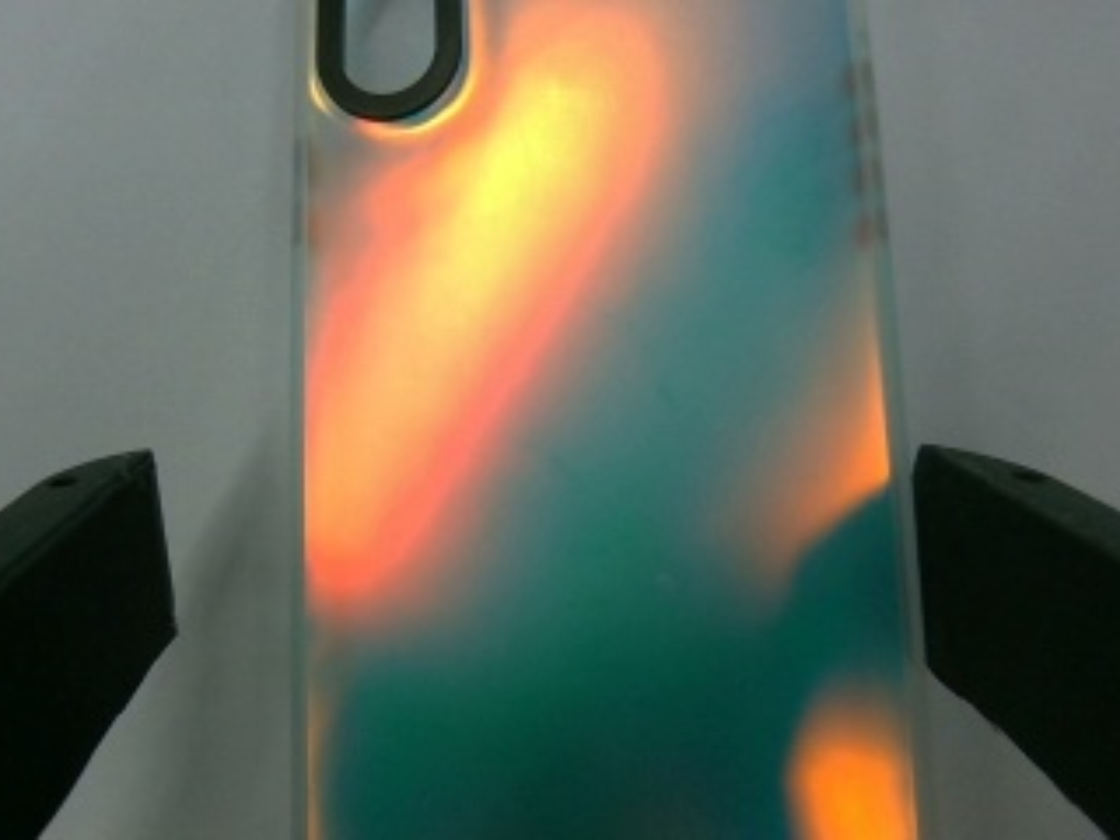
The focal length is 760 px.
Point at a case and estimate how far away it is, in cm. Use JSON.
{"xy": [603, 526], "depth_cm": 9.0}
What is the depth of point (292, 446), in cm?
11.2
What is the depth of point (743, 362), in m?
0.103
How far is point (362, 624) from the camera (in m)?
0.092
